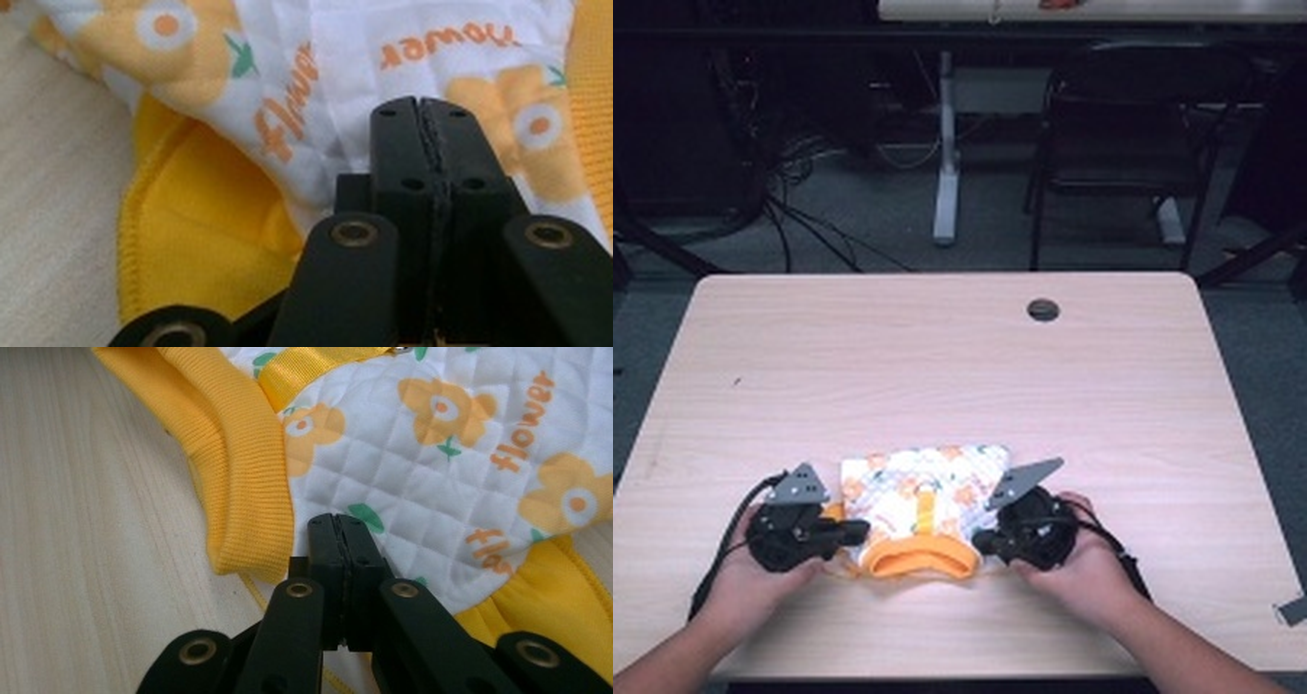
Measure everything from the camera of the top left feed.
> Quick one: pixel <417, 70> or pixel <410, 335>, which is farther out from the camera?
pixel <417, 70>
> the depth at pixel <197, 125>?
4 inches
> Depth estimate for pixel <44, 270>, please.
5 inches
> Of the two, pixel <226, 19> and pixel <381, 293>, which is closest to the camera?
pixel <381, 293>
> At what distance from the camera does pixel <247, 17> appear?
4 inches
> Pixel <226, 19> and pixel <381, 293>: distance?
2 inches
